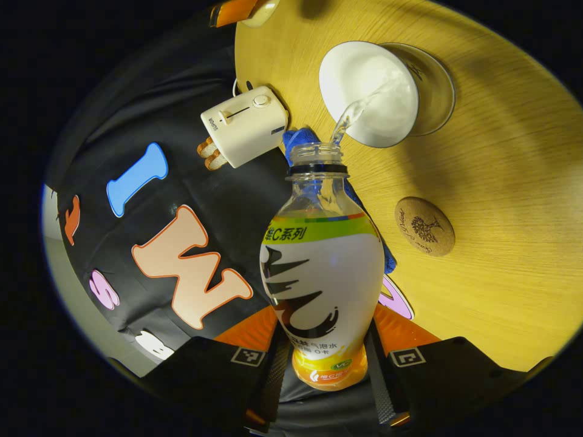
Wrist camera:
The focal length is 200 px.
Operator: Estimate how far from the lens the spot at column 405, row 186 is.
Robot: The z-distance from the camera to the spot at column 405, row 186 is 19.1 cm.
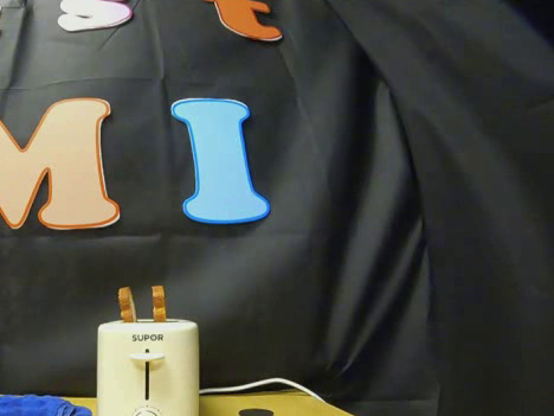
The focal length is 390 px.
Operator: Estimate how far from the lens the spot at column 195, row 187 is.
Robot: The z-distance from the camera to the spot at column 195, row 187 is 77.7 cm.
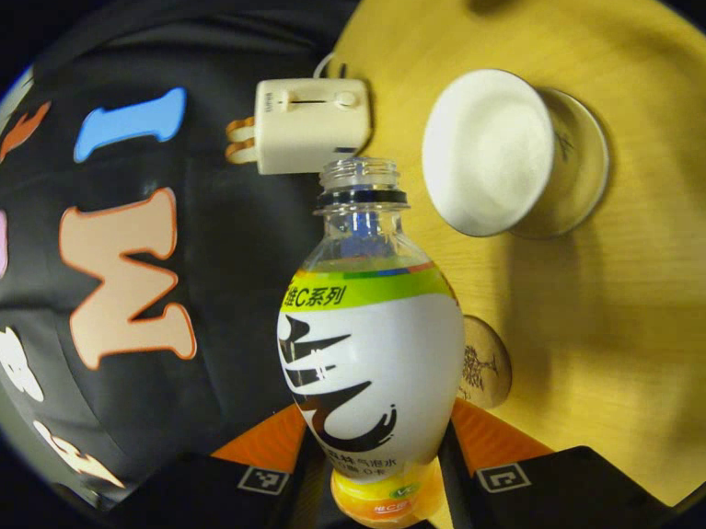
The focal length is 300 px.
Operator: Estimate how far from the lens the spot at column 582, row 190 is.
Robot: The z-distance from the camera to the spot at column 582, row 190 is 11.5 cm.
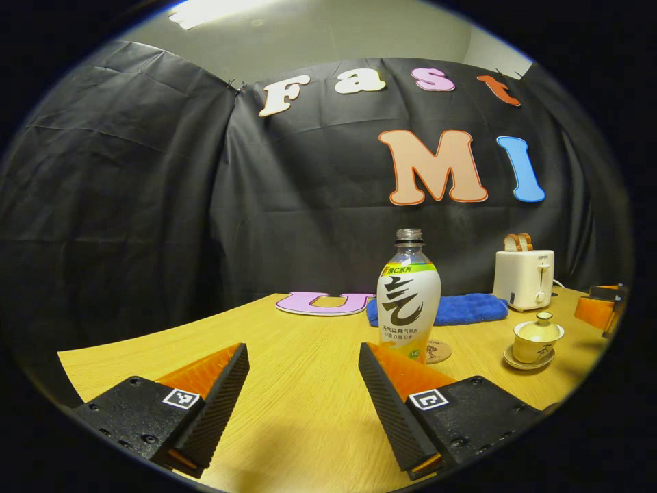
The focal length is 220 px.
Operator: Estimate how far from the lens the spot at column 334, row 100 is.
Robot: The z-distance from the camera to the spot at column 334, row 100 is 80.9 cm.
